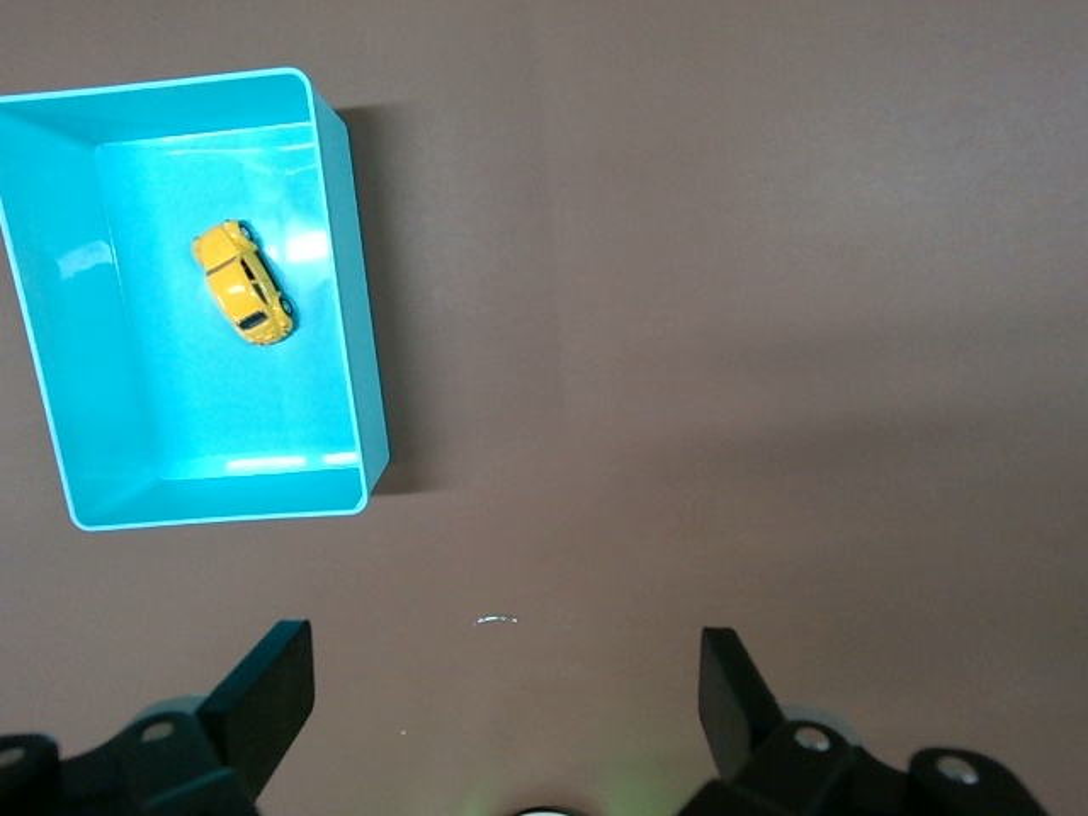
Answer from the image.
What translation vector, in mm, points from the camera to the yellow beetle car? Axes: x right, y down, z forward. (-252, -105, 541)
